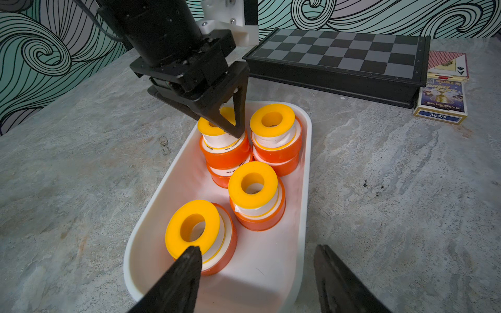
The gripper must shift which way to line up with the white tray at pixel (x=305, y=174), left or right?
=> right
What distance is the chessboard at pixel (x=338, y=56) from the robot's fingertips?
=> 40 centimetres
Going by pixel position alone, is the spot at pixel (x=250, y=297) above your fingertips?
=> no
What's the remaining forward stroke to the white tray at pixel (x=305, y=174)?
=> 9 centimetres
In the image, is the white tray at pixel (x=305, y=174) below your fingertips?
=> no
